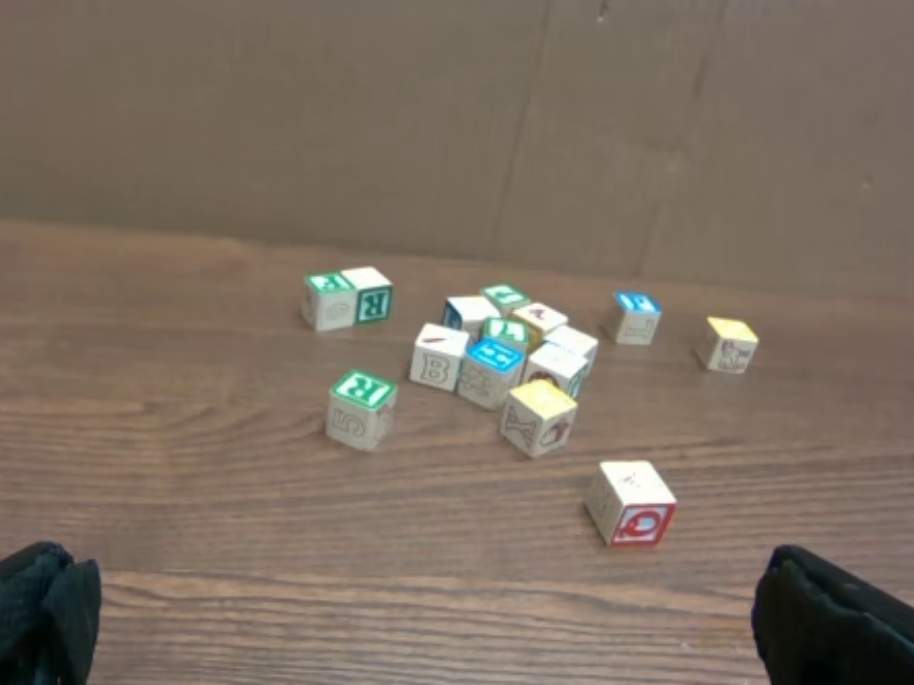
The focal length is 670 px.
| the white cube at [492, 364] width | 0.03 meters. |
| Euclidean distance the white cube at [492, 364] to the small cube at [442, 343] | 0.03 meters. |
